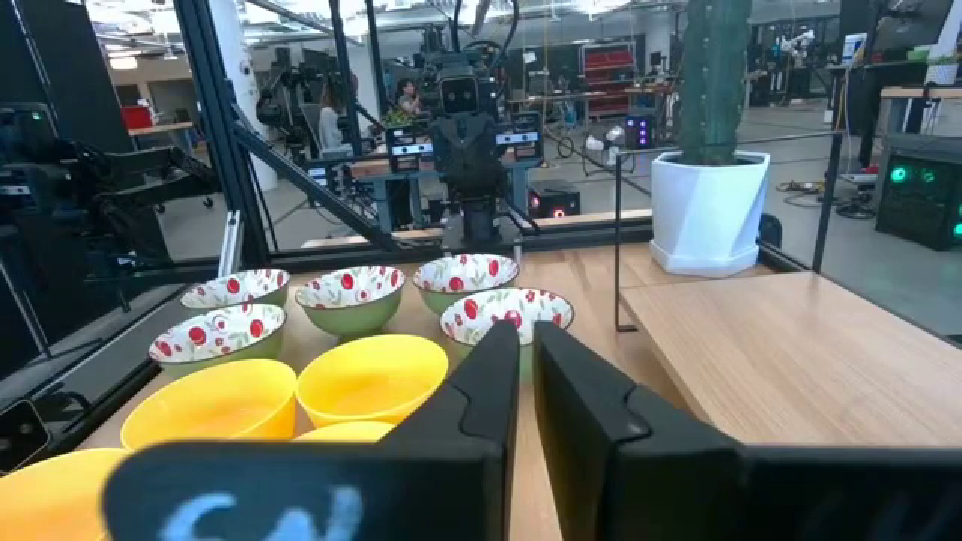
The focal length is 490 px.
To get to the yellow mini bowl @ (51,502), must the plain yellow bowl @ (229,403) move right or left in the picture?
left
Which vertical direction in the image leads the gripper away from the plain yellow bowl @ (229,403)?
up
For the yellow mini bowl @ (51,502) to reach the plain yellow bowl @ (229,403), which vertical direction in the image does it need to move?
up
